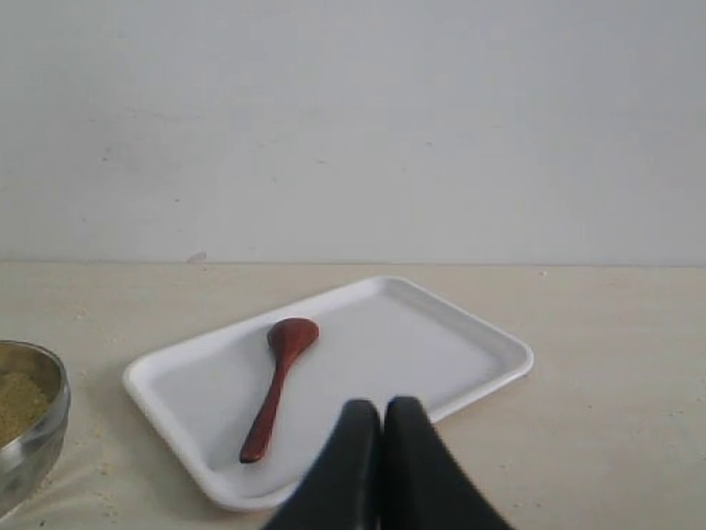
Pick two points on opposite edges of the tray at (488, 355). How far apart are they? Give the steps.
True size ≈ 26.5 cm
Edge pixels: (169, 445), (496, 327)
Size in the image = √((496 − 169)² + (445 − 327)²) = 348 px
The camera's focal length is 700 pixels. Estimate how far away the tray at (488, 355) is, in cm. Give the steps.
Depth = focal length × true size / size in the image = 700 × 26.5 / 348 = 53.3 cm
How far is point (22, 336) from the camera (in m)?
0.582
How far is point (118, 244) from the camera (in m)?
0.716
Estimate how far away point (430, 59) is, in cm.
61.5
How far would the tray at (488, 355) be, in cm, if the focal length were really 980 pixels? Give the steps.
Depth = focal length × true size / size in the image = 980 × 26.5 / 348 = 74.6 cm
